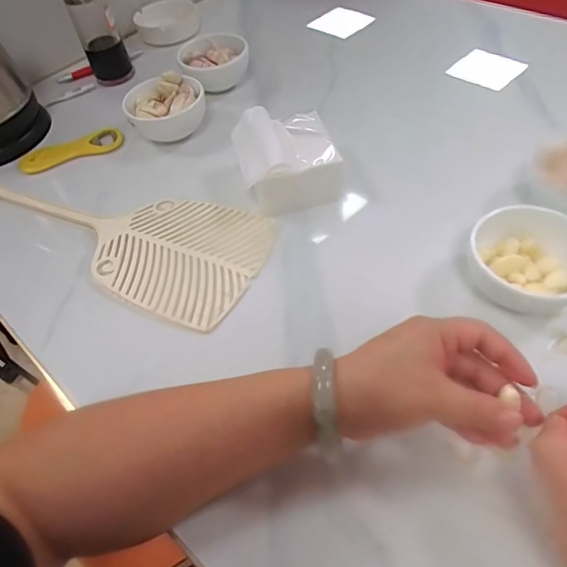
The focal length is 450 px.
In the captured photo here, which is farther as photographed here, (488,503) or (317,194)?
(317,194)

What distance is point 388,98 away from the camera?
0.589 metres

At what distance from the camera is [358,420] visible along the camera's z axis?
0.828 feet

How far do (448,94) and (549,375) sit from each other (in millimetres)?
408

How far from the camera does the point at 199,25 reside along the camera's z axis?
75.2cm

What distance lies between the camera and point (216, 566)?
0.286m

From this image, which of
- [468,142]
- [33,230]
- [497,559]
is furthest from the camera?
[33,230]

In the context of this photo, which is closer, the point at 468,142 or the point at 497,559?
the point at 497,559

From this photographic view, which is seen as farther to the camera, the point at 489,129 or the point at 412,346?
the point at 489,129

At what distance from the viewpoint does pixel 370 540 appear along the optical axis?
274 millimetres

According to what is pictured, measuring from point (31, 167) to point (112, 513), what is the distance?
46.8cm

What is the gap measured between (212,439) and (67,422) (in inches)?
3.56

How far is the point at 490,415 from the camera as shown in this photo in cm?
25.8

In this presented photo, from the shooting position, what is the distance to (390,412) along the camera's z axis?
0.250 metres

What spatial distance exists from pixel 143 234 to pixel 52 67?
1.571ft

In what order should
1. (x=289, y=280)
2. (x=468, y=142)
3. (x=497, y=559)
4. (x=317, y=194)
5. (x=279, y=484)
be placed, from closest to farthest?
(x=497, y=559)
(x=279, y=484)
(x=289, y=280)
(x=317, y=194)
(x=468, y=142)

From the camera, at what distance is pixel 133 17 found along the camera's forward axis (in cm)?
74.2

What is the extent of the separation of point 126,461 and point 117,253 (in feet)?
0.784

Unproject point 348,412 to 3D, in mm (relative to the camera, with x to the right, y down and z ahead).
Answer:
(37, 73, 252)

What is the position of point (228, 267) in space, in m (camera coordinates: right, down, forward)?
(-0.053, -0.016, 0.434)

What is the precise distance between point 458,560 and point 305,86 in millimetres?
557

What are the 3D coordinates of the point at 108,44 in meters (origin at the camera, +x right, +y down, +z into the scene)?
(-0.255, -0.348, 0.655)

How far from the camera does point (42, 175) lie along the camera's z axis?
0.585m
